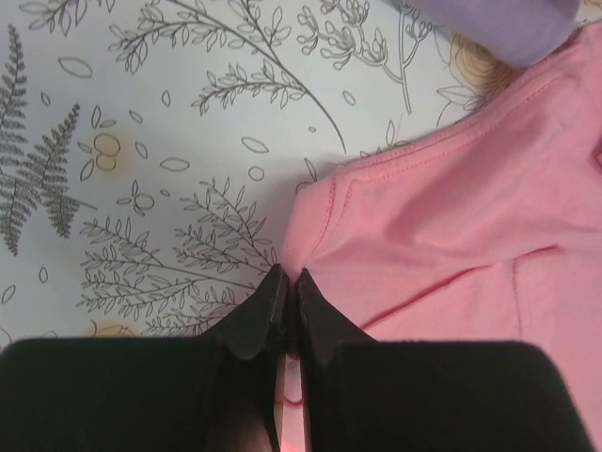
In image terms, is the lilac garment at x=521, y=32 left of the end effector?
no
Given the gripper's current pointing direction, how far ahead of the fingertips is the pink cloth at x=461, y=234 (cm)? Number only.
2.6
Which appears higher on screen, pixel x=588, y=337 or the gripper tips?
the gripper tips
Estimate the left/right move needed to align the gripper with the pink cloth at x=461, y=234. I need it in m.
0.079 right
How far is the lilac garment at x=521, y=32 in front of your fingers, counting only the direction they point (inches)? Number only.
2.5
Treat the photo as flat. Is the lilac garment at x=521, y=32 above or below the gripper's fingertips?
above
